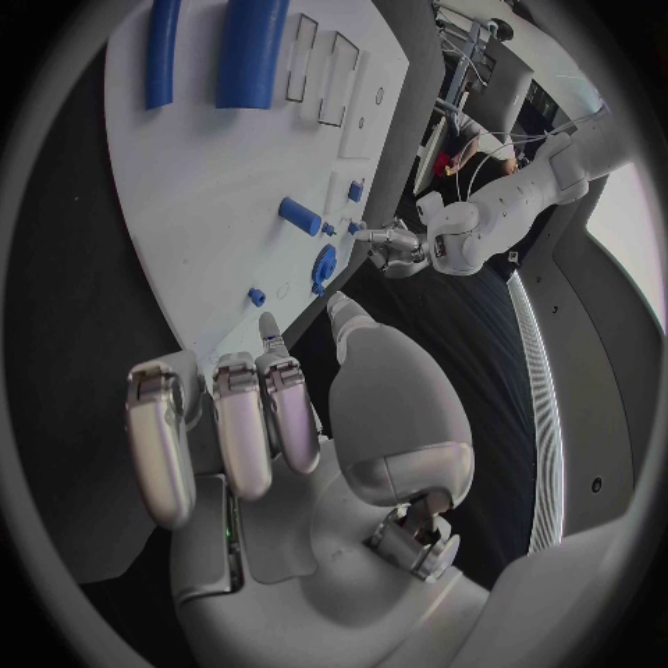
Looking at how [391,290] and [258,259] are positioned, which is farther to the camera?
[391,290]

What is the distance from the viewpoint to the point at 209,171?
8.6 cm

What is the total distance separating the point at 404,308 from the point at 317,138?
3.145 feet

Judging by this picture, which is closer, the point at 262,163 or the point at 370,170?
the point at 262,163

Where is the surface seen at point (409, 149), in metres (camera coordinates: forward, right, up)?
(0.428, 0.243, 0.446)

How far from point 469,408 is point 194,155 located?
3.585 feet

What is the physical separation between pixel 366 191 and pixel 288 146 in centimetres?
24.5

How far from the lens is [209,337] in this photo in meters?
0.148

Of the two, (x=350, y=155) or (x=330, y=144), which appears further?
(x=350, y=155)

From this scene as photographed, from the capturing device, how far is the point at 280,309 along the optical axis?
278 mm

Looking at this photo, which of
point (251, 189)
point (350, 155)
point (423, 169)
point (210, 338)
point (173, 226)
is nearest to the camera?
point (173, 226)

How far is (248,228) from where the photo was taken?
0.132 m

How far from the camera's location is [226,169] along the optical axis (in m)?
0.095

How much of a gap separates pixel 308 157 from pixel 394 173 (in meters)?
0.400

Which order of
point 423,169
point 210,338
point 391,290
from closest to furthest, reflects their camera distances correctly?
1. point 210,338
2. point 391,290
3. point 423,169

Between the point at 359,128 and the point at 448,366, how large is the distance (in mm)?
951

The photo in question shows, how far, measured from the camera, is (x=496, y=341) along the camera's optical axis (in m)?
1.102

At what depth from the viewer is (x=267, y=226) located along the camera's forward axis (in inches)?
5.89

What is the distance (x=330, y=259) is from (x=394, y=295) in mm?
820

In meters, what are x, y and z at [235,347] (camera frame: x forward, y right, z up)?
(0.216, -0.116, -0.013)

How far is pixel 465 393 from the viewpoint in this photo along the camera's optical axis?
78.4 cm

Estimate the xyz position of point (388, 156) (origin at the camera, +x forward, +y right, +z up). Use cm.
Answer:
(33.7, 13.5, 32.1)

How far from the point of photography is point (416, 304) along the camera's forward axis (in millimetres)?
1059
